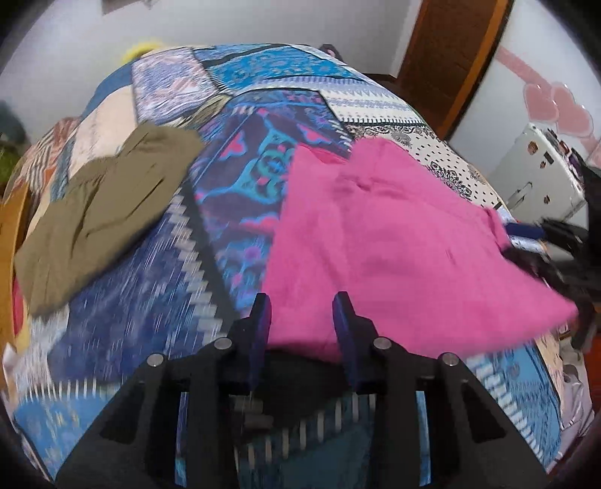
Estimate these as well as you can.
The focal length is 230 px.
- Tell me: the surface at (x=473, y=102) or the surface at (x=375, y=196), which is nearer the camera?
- The surface at (x=375, y=196).
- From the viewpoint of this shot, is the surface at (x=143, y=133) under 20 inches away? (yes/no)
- Yes.
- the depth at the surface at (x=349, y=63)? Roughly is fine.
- 59 inches.
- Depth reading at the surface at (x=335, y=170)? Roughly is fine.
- 7 inches.
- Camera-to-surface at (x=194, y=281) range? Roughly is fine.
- 6 inches.
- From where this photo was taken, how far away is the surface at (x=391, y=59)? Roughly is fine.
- 63 inches.
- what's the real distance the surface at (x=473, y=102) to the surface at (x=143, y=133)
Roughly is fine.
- 58 inches.
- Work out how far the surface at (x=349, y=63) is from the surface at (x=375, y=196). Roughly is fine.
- 81 inches.
